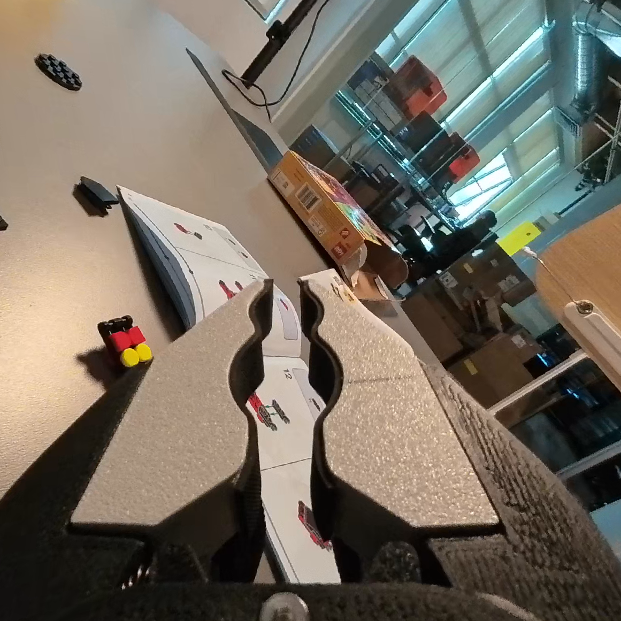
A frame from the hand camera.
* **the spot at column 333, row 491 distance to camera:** 7.0 cm
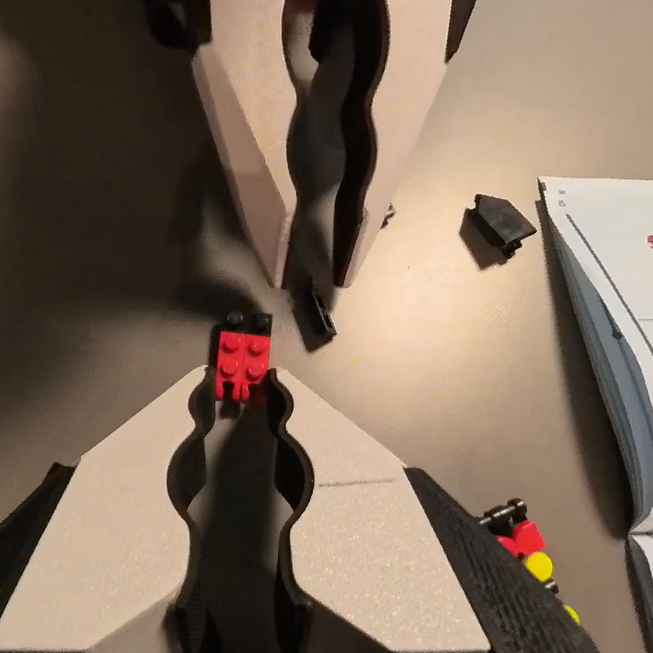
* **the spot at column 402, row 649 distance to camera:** 6.0 cm
